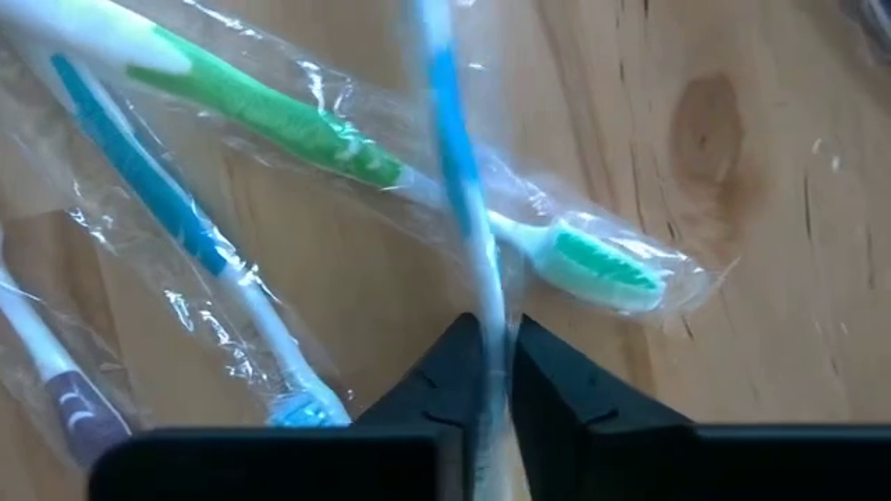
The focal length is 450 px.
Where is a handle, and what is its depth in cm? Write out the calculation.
Position in the image: (93, 425)
Edge pixels: (63, 428), (104, 397)
Span in pixels = sqrt((104 - 63)**2 + (428 - 397)**2) = 51 px
Actual span ~ 1.3 cm
Depth = focal length * actual span / span in pixels = 450 * 1.3 / 51 = 11.5 cm
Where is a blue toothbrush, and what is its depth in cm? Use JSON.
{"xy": [455, 148], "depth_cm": 9.9}
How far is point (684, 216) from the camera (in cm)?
10.0
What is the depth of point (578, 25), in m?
0.099
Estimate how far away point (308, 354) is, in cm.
10.5
